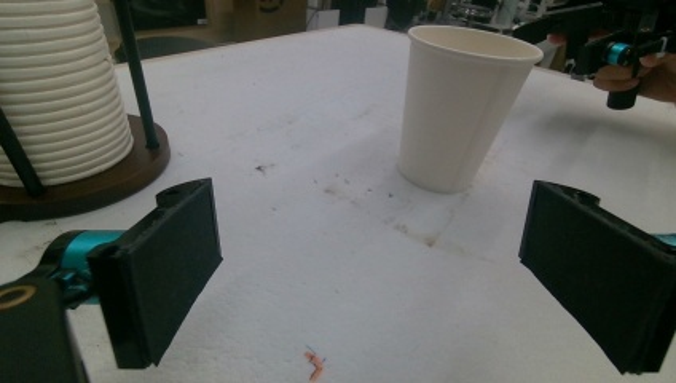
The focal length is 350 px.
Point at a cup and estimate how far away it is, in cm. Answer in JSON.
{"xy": [471, 64], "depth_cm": 17.4}
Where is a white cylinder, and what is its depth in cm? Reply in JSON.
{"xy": [59, 91], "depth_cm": 16.3}
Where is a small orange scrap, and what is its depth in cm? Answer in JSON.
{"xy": [311, 355], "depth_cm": 13.3}
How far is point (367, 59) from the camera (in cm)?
47.6
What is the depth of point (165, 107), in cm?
29.4
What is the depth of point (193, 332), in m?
0.135
